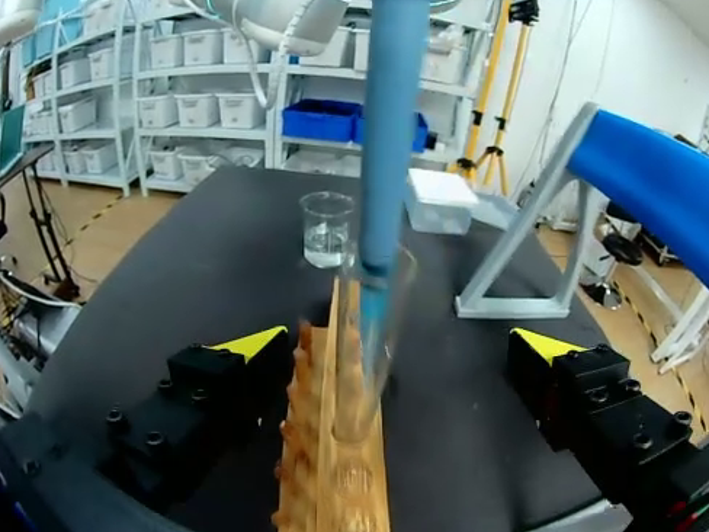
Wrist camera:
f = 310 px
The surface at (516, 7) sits 116.9 cm from the camera.
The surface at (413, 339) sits 32.1 cm from the camera.
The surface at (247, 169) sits 66.0 cm from the camera.
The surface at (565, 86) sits 170.5 cm from the camera.
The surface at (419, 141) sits 158.8 cm from the camera.
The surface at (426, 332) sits 33.1 cm from the camera.
